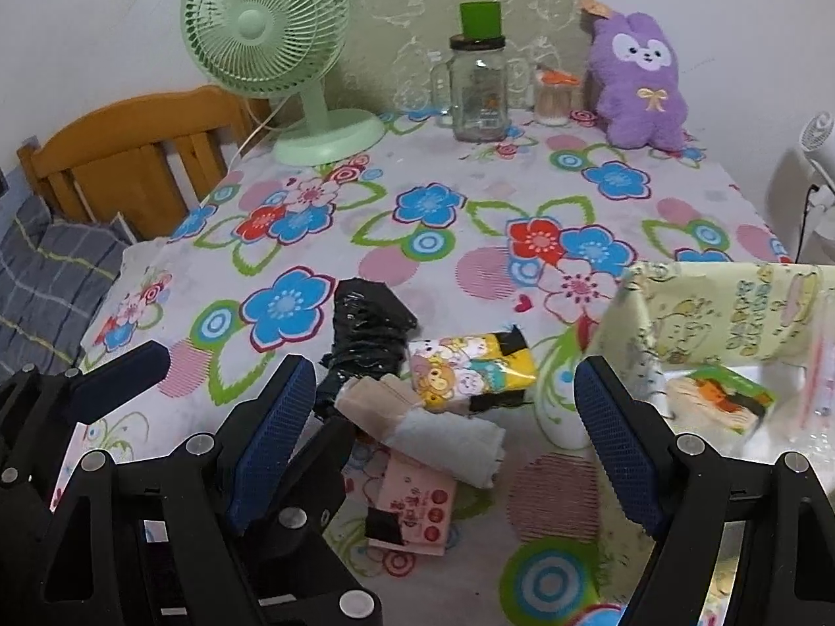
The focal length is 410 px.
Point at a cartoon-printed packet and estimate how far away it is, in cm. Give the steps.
Position in the image: (456, 372)
Edge pixels: (412, 381), (535, 363)
Span in pixels = sqrt((535 - 412)^2 + (381 - 363)^2) = 124 px
True span ≈ 7.3 cm
Depth = focal length * true span / span in pixels = 410 * 7.3 / 124 = 24.1 cm
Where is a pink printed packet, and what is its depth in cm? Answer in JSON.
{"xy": [415, 491], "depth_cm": 18.9}
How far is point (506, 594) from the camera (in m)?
0.15
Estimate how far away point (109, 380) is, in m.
0.11
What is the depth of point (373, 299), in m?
0.26
